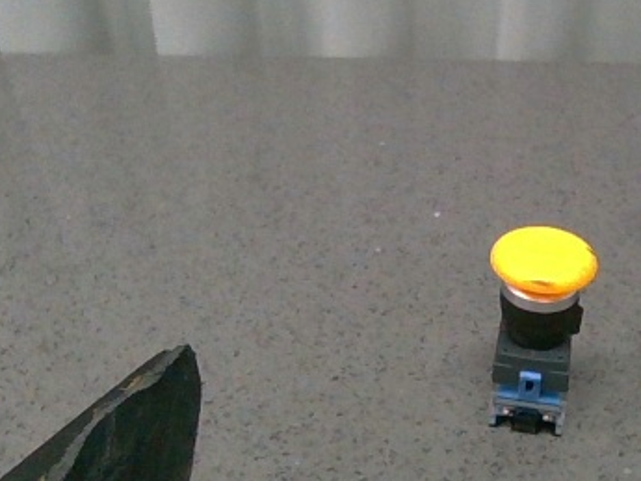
Someone sees this photo reflected in a mirror. Which half, left or right, should they look at to find the yellow cap located at column 547, row 262? -> Left.
To move the yellow cap located at column 547, row 262 closer to the middle of the picture, which way would it have to go, right or left? -> Left.
